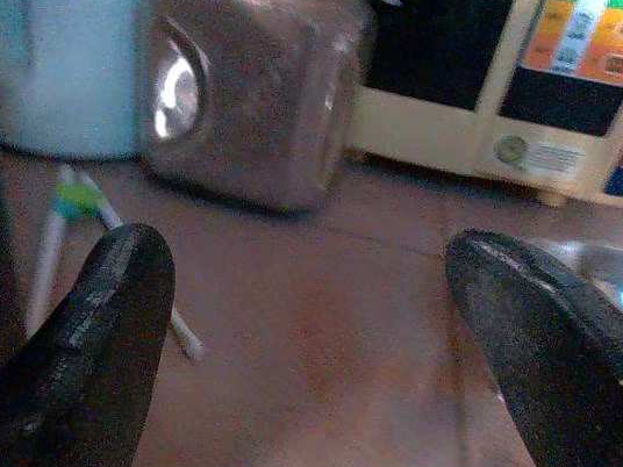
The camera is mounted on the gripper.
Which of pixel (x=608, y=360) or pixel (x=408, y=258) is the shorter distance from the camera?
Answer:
Pixel (x=608, y=360)
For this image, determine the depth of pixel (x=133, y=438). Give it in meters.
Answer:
0.076 meters
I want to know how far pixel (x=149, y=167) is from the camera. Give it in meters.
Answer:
0.266 meters
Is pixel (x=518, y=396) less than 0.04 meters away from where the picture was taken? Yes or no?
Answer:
No
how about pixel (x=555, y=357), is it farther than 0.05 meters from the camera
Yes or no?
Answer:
Yes
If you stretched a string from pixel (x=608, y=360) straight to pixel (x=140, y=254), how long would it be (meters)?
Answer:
0.074 meters
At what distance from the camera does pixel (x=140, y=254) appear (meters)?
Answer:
0.083 meters
